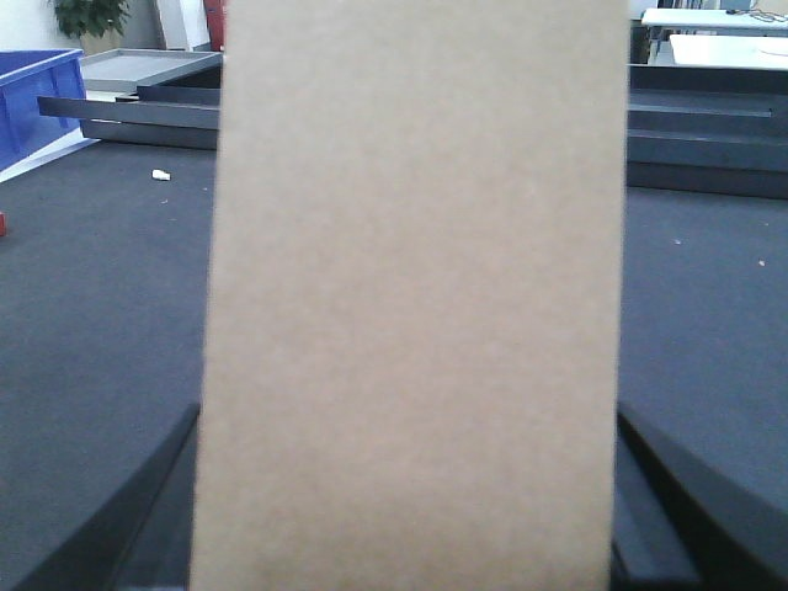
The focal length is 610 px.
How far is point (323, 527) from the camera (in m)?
0.09
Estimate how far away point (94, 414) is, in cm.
53.1
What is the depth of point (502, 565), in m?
0.09
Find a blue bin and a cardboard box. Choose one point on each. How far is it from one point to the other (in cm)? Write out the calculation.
Blue bin: pixel (37, 100), depth ≈ 113.1 cm
Cardboard box: pixel (413, 283), depth ≈ 8.6 cm
Gap across the image ≈ 73.6 cm
Depth gap = 113.1 − 8.6 = 104.5 cm
Distance = √(gap across the image² + depth gap²) = √(73.6² + 104.5²) = 127.8 cm
